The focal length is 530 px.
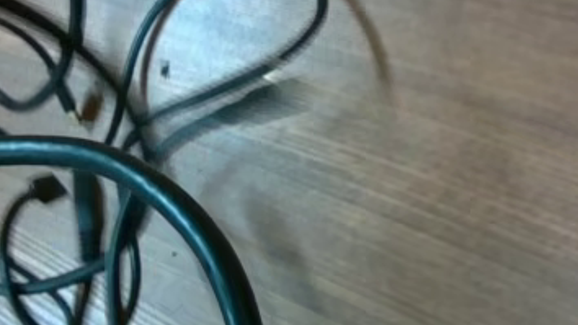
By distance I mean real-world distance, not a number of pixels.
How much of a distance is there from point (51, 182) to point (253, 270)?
161mm

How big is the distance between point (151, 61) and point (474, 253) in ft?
0.724

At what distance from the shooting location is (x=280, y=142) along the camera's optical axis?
0.998ft

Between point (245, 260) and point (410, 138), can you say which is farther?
point (245, 260)

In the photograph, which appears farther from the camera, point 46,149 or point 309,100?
point 309,100

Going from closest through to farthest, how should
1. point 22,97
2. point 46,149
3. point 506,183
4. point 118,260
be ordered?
point 46,149, point 506,183, point 118,260, point 22,97

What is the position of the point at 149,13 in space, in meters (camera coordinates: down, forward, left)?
(-0.093, 0.336, 0.088)

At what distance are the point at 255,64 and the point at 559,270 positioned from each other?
191mm

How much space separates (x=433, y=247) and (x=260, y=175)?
10.3cm

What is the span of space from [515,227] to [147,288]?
0.217m

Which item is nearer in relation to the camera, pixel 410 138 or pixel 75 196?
pixel 410 138

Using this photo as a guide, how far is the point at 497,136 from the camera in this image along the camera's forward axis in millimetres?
267

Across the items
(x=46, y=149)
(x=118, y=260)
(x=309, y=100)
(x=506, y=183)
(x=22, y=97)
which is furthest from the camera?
(x=22, y=97)

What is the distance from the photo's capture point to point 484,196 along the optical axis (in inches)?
10.55

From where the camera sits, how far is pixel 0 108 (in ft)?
1.234

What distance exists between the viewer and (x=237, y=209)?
311 mm

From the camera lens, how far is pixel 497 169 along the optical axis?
0.267 meters

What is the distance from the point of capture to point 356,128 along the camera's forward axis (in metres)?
0.290

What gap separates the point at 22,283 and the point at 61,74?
5.98 inches

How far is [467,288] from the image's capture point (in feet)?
0.880

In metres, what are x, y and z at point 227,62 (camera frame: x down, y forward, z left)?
(-0.058, 0.317, 0.037)

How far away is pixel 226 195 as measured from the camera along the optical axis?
31.4 cm

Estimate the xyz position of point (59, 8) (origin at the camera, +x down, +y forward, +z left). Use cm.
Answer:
(-10.5, 36.0, 15.7)
